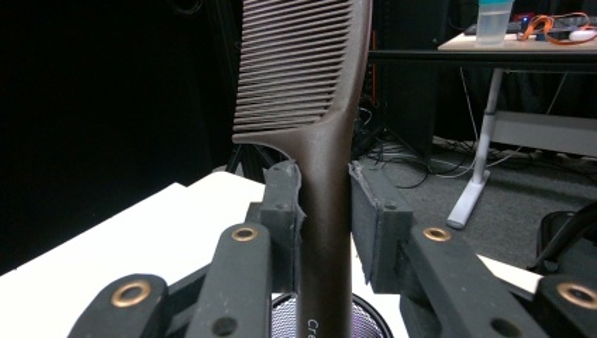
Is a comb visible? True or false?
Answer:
true
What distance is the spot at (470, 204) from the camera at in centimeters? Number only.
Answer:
133.0
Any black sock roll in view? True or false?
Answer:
false
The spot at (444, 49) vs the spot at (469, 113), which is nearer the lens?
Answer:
spot at (444, 49)
